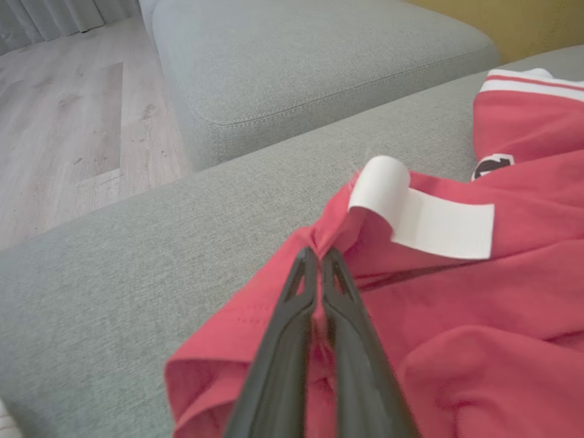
The white label at pixel (427, 219) vs the surface at (495, 134), which is nearer the lens? white label at pixel (427, 219)
Depth estimate for the pale wood floor at pixel (39, 122), please. In inches, please. Digits only. 54.4
How long would a straight line from the surface at (495, 134) to the pale wood floor at pixel (39, 122) be? In inches, please. Digits only. 69.8
From this vantage point, how far off is the surface at (62, 305)? In inches, please. Digits only. 7.1
Can you tell how far the surface at (162, 151) is from the camera? In inches, please. Digits only. 41.1
What's the range from the camera to the surface at (163, 336)? In inches, please. Digits only. 6.0
Am I right that the surface at (135, 333) is closer to the camera than the surface at (204, 84), or not? Yes or no? yes
Checking: how far is the surface at (465, 41) from my camera right now? In inches, please. Digits only. 18.7
